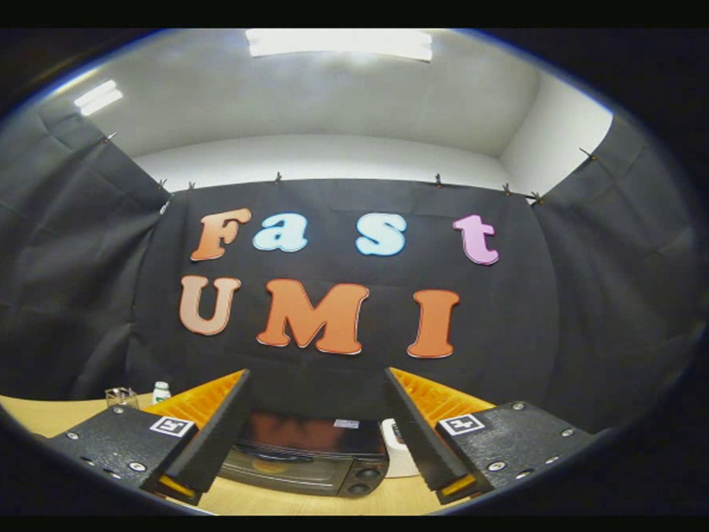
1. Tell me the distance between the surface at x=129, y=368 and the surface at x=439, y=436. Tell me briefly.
Approximately 124.9 centimetres.
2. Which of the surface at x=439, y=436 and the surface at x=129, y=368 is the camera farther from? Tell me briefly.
Probably the surface at x=129, y=368.
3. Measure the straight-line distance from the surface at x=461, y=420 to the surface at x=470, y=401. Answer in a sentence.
They're about 2.5 centimetres apart.
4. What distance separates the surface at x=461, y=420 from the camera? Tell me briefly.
7.1 centimetres, roughly.
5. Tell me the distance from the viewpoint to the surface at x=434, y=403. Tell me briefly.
9.7 centimetres.
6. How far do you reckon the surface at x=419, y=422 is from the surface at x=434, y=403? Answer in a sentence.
They're about 1.8 centimetres apart.
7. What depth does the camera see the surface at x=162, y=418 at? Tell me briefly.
5.7 centimetres from the camera.
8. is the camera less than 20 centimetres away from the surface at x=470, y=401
Yes
